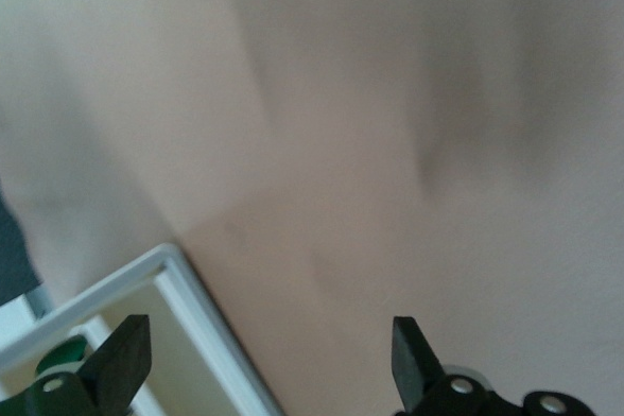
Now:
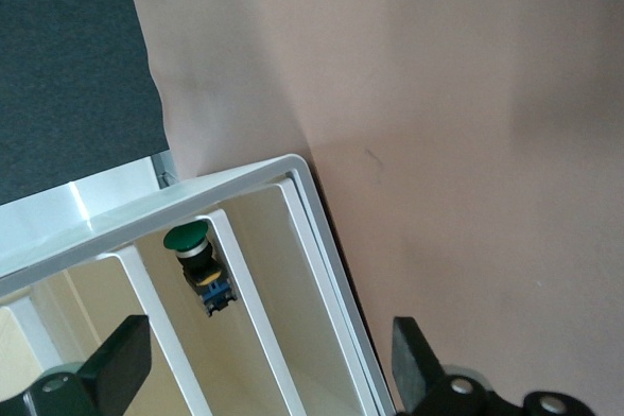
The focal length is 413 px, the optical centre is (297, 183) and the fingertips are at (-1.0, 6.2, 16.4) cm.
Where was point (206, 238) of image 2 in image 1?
[85, 354]
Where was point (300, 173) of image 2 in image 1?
[174, 259]
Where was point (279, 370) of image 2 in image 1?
out of view
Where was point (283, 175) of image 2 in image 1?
[159, 267]
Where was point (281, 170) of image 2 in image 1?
[156, 261]
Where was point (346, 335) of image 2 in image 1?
[249, 402]
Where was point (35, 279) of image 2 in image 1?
out of view
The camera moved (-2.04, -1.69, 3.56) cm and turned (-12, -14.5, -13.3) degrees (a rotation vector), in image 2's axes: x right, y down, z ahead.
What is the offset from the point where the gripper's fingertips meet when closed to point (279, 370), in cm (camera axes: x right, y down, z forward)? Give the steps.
Same point in image 1: out of view, so can't triangulate
Depth by eye ≈ 32.4 cm
Right of the camera = (x - centre x) * depth / focal length = (279 - 297) * 32.4 / 413 = -1.4 cm
Down from the camera = (y - centre y) * depth / focal length = (370 - 183) * 32.4 / 413 = 14.7 cm
Offset = (right, down, depth) - fingertips = (-1.4, 14.7, 32.4) - (-1.0, 6.2, 16.4) = (-0.4, 8.5, 16.0) cm
Is that point where the fingertips would close? no
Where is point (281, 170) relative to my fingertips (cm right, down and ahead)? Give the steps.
Same point in image 1: (156, 261)
Lens distortion: small, but the shift is too small to rely on once the turn is undone
Depth by eye ≈ 33.1 cm
Right of the camera = (x - centre x) * depth / focal length = (281 - 297) * 33.1 / 413 = -1.3 cm
Down from the camera = (y - centre y) * depth / focal length = (170 - 183) * 33.1 / 413 = -1.0 cm
Offset = (right, down, depth) - fingertips = (-1.3, -1.0, 33.1) - (-1.0, 6.2, 16.4) = (-0.3, -7.2, 16.7) cm
Is that point where the fingertips would close? no
